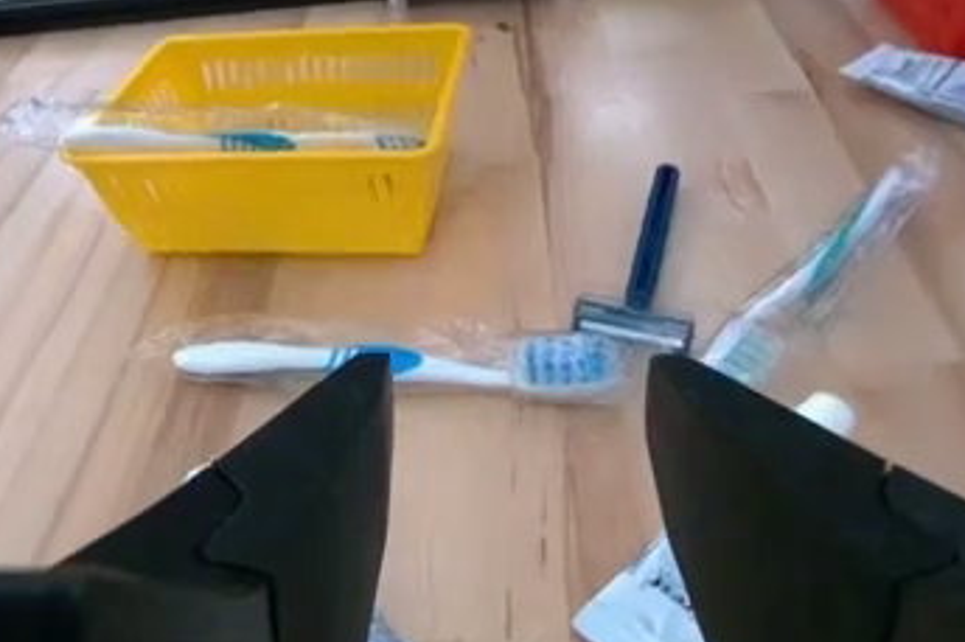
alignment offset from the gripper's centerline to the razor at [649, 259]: Right 7 centimetres and down 7 centimetres.
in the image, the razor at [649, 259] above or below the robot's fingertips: Above.
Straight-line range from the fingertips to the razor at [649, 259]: 25 centimetres.
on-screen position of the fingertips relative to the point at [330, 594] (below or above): Above.
